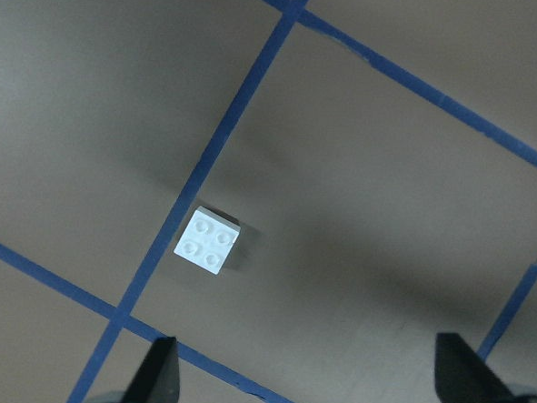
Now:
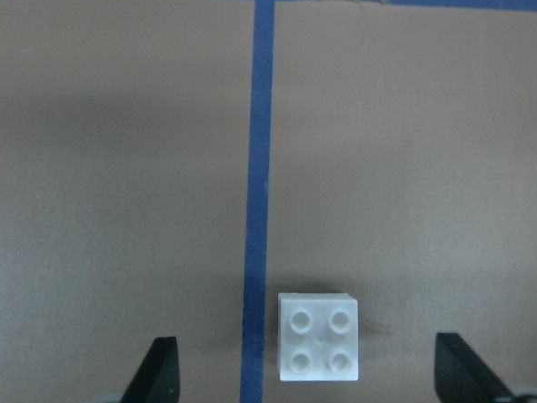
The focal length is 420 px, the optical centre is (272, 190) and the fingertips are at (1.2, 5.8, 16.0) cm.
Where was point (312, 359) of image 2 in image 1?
[196, 250]
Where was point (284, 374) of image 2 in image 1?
[177, 250]
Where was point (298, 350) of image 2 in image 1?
[191, 241]
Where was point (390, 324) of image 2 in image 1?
[254, 255]
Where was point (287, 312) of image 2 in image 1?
[196, 218]
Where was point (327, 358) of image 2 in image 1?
[205, 254]
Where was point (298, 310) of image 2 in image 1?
[202, 221]
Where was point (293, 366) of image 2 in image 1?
[184, 248]
